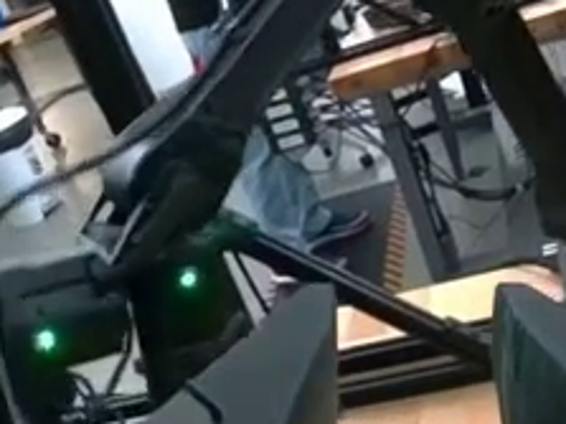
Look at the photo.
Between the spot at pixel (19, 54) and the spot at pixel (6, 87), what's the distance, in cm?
about 26.1 cm
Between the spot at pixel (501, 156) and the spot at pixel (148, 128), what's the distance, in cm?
about 272.5 cm
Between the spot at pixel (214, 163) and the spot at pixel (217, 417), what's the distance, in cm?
about 39.8 cm
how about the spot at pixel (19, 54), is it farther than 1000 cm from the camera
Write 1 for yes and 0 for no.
0
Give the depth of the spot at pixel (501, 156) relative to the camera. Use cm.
about 305.0 cm
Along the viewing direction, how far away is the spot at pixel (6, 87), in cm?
about 519.1 cm
